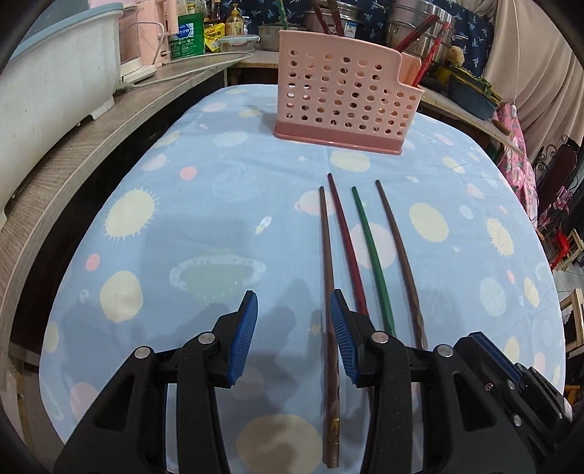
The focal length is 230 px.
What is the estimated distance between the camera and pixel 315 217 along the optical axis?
0.200 meters

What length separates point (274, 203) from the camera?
0.206m

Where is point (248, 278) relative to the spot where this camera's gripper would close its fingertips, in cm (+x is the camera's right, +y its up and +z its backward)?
(-3.3, 0.4, -3.0)

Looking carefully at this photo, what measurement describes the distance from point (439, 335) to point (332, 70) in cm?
28.0

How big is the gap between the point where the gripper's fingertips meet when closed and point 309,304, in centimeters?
2.9

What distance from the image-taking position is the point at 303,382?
0.121 m

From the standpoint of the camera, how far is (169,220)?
186 mm

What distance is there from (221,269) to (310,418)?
4.90 inches

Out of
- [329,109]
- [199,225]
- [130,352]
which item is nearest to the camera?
[130,352]

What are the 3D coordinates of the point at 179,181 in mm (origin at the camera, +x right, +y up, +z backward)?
(-123, 60, -216)

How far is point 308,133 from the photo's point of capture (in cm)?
26.8

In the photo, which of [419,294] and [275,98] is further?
[275,98]

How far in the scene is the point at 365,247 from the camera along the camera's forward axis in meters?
0.184

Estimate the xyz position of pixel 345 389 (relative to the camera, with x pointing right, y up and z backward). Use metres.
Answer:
(0.034, -0.099, -0.118)

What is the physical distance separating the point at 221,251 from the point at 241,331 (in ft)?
0.328

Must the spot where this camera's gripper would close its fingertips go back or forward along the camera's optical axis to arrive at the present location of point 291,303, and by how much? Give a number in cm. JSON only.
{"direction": "forward", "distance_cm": 2.2}

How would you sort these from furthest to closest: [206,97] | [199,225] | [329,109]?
[206,97] > [329,109] > [199,225]

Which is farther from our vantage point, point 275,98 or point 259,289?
point 275,98

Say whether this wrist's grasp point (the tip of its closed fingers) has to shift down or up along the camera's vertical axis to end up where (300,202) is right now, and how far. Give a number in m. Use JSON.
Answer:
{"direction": "up", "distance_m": 0.066}

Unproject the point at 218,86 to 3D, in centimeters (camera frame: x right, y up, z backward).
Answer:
(-20.0, 40.3, -48.1)

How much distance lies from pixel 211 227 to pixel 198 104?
0.309 meters

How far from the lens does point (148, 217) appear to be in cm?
18.6

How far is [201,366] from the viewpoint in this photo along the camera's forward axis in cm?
6.0

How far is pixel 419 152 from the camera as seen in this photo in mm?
298

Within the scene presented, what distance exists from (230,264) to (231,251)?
0.038 ft

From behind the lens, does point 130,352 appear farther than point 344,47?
No

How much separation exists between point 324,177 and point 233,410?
22.7 centimetres
